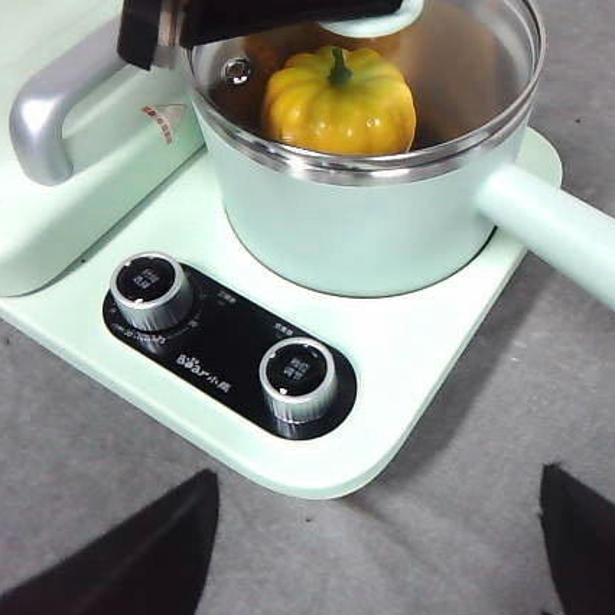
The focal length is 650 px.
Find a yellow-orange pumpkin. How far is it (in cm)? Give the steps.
Location: (338, 107)
Endpoints: (265, 97), (415, 103)
Span in pixels = √((415 − 265)² + (103 − 97)²) = 150 px
Real span ≈ 7.7 cm
Depth = focal length × real span / span in pixels = 650 × 7.7 / 150 = 33.4 cm
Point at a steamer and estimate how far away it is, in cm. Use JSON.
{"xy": [380, 205], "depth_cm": 26.6}
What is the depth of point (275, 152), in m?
0.255
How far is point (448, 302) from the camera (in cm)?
32.4
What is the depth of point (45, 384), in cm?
35.6
